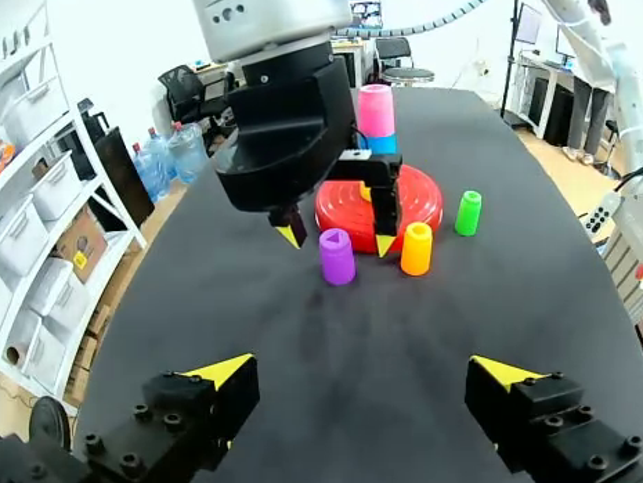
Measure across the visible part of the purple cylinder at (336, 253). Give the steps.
Physical span ≈ 6.0 cm
Edge pixels: (333, 228), (340, 285)
Apparent span = sqrt((340 - 333)^2 + (285 - 228)^2) = 57 px
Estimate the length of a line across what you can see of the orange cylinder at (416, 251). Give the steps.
Physical span ≈ 5.7 cm
Edge pixels: (414, 276), (419, 223)
Apparent span = sqrt((419 - 414)^2 + (276 - 223)^2) = 53 px
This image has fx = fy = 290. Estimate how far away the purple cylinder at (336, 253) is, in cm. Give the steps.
Distance = focal length * physical span / apparent span = 290 * 6.0 / 57 = 30.5 cm
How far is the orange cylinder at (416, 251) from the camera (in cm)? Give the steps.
Distance = focal length * physical span / apparent span = 290 * 5.7 / 53 = 31.2 cm
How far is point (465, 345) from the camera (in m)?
0.255
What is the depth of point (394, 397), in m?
0.226
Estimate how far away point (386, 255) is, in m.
0.338
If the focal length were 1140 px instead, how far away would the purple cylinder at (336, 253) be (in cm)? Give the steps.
Distance = focal length * physical span / apparent span = 1140 * 6.0 / 57 = 120.0 cm
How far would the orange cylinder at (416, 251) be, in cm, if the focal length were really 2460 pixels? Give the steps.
Distance = focal length * physical span / apparent span = 2460 * 5.7 / 53 = 264.6 cm
